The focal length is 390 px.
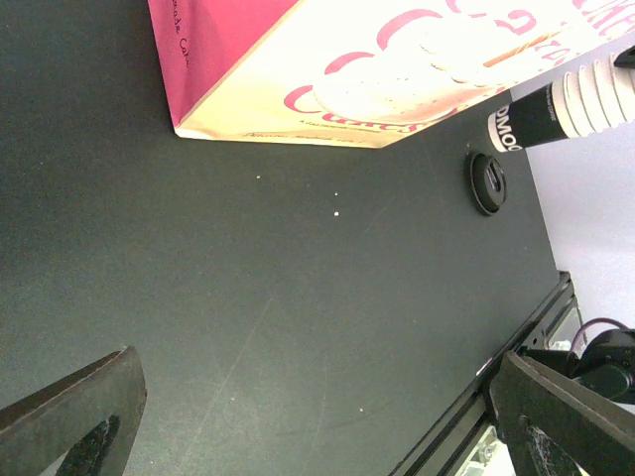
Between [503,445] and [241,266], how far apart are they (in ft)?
1.308

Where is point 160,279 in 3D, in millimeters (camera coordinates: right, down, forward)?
(-92, 22, 226)

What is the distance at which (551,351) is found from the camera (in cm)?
48.3

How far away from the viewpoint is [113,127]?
0.222 meters

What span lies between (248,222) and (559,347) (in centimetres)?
60.1

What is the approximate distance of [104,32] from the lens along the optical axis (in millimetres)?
226

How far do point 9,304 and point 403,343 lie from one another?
0.983 feet

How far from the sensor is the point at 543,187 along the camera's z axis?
0.715 metres

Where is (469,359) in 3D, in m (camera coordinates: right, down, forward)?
(0.173, 0.136, 0.444)

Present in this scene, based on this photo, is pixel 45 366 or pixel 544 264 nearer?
pixel 45 366

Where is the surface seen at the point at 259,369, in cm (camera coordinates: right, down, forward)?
(-4.0, 8.6, 26.1)

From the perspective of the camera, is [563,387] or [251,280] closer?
[563,387]

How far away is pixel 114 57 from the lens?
22.8 centimetres

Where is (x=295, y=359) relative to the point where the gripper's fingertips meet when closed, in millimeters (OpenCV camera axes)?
(-18, 53, 186)

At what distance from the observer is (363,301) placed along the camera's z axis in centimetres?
33.8

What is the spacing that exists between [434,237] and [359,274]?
0.436ft

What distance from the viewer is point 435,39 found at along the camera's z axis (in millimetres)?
178

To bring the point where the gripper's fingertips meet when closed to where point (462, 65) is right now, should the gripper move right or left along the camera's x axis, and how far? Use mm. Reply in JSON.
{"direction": "right", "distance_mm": 74}

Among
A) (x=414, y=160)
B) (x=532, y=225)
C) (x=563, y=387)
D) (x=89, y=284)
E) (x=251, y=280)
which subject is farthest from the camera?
(x=532, y=225)

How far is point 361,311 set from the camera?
33.6cm

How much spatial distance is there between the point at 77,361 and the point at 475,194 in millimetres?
460

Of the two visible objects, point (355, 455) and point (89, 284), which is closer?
point (89, 284)

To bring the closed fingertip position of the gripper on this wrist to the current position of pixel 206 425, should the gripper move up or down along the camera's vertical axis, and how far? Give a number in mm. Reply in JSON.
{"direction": "down", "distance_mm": 78}

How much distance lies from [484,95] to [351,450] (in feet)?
0.911

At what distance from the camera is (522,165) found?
0.652 meters

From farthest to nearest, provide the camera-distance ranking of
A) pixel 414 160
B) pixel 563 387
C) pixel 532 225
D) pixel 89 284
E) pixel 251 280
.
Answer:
1. pixel 532 225
2. pixel 414 160
3. pixel 251 280
4. pixel 89 284
5. pixel 563 387

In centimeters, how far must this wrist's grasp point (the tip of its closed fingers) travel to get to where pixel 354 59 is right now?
15.5
